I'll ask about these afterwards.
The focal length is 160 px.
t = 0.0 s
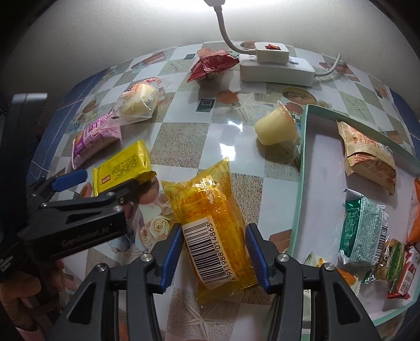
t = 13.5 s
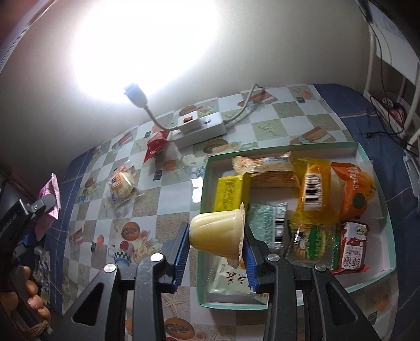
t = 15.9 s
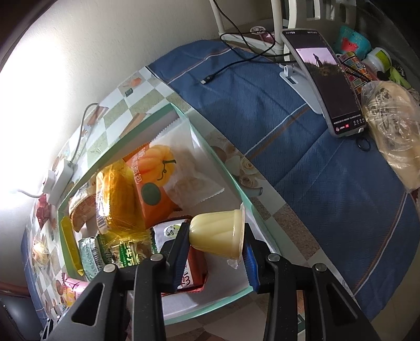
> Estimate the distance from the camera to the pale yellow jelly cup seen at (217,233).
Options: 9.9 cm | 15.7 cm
9.9 cm
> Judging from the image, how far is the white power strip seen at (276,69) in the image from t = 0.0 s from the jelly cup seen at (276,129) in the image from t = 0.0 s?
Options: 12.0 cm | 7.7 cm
12.0 cm
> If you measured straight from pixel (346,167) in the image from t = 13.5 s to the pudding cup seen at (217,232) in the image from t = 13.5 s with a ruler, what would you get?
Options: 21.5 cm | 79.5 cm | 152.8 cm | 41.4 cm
21.5 cm
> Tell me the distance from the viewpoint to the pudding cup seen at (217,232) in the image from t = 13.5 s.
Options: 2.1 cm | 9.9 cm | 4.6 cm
9.9 cm
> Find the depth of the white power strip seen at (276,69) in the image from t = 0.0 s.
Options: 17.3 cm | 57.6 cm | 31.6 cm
17.3 cm
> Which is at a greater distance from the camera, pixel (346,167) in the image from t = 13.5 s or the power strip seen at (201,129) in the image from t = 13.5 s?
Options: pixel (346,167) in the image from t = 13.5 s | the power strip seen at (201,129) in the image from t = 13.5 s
the power strip seen at (201,129) in the image from t = 13.5 s
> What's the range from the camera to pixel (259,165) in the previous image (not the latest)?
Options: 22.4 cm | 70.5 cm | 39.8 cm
22.4 cm
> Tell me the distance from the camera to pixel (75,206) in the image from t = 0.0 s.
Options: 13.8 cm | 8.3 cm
8.3 cm
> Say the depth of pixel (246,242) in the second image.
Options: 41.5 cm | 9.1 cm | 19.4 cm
9.1 cm
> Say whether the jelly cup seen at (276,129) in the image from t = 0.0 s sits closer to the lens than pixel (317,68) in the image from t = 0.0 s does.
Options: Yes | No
Yes
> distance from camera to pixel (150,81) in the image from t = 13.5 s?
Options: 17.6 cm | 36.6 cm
36.6 cm
